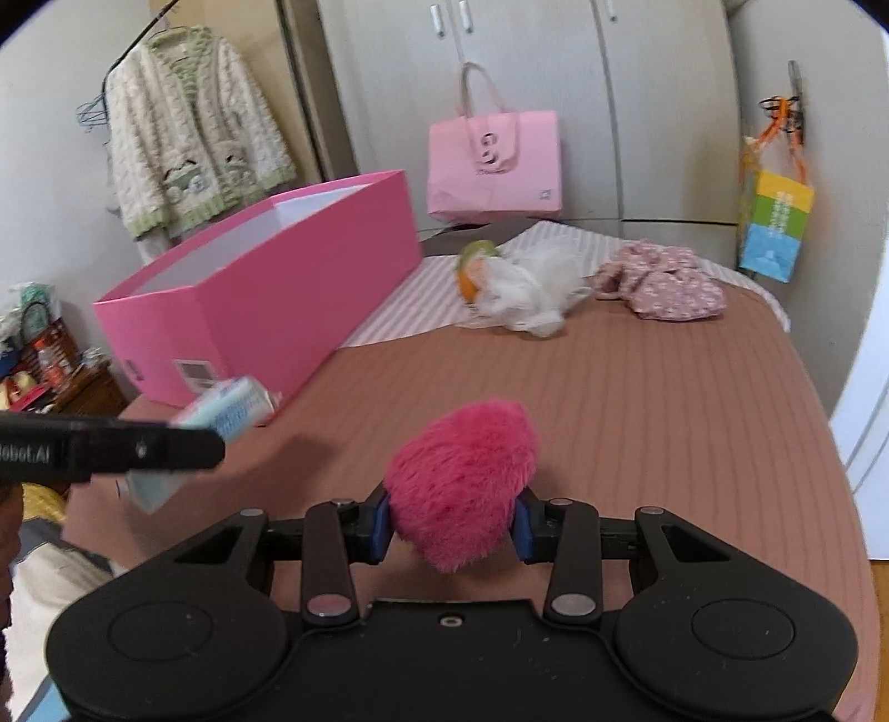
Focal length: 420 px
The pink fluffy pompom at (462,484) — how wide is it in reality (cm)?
Approximately 4.8 cm.

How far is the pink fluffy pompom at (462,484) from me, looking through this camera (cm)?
Approximately 11.1 cm.

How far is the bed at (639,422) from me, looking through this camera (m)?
Approximately 0.208 m.

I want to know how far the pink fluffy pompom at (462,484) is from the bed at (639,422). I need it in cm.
Approximately 13.9 cm.

